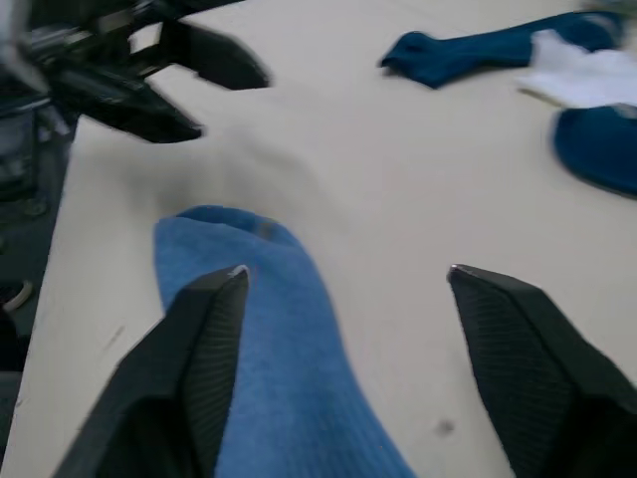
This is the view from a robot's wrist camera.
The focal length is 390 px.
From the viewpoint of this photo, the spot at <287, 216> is 22 cm away.
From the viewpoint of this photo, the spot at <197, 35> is 23 cm away.
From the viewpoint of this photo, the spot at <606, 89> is 26 cm away.
